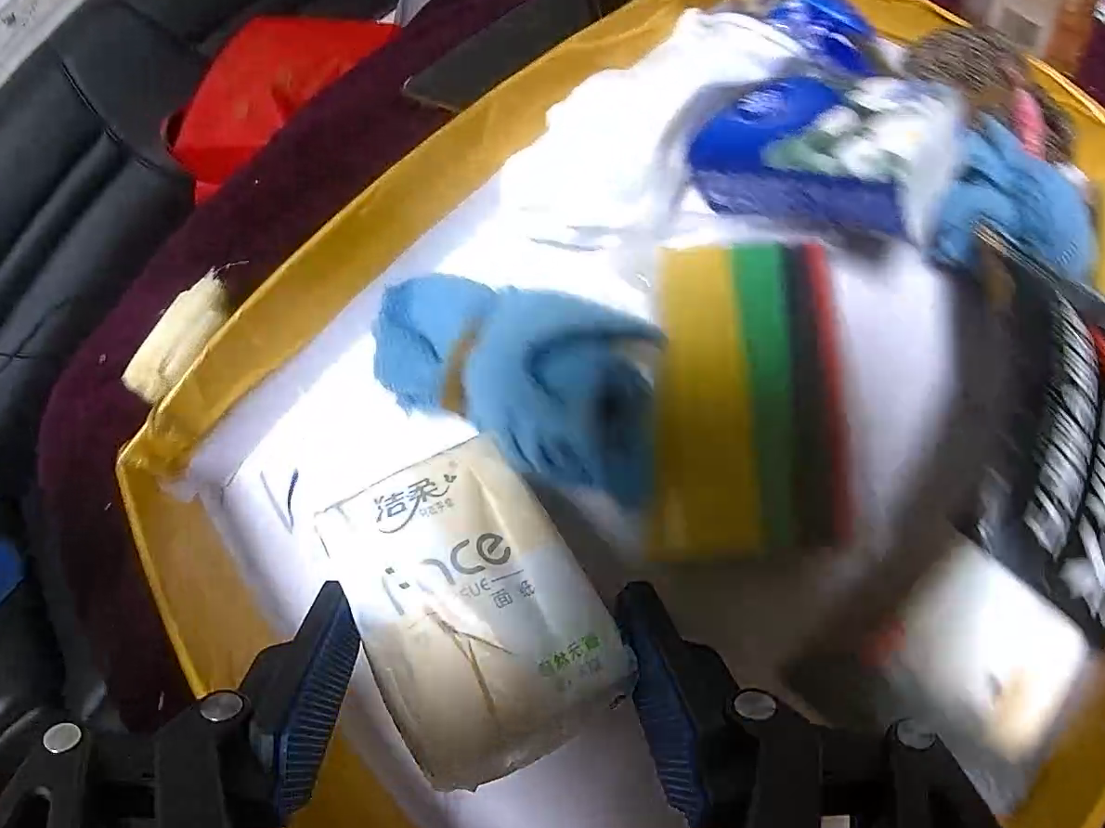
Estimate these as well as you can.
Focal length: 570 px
If the camera were level and pointing due north, would the blue tissue pack seen at (798, 163) be toward the west or east? east
Suppose a robot labels objects in order along a horizontal pass, and the beige tissue pack seen at (482, 609) gets a later label than the blue tissue pack seen at (798, 163). Did it start at the left or right? right
If the picture were mirrored top-to-bottom, would the blue tissue pack seen at (798, 163) then sit nearer the bottom edge than the beige tissue pack seen at (482, 609)? yes
